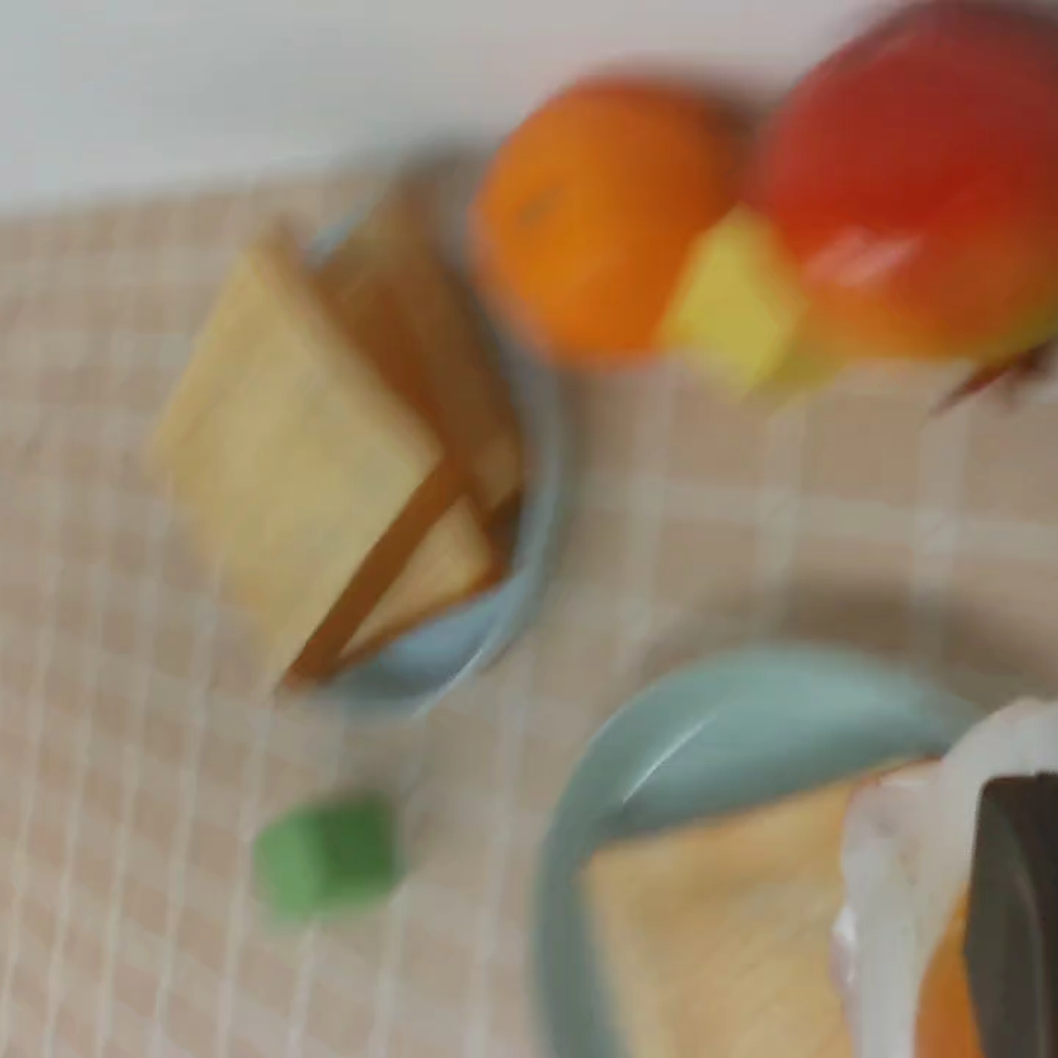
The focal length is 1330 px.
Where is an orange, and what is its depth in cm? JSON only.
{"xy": [614, 174], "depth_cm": 34.3}
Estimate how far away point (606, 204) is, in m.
0.34
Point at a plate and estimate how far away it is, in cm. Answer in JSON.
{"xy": [764, 722], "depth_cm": 34.8}
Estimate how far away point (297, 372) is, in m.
0.43
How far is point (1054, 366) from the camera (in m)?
0.30
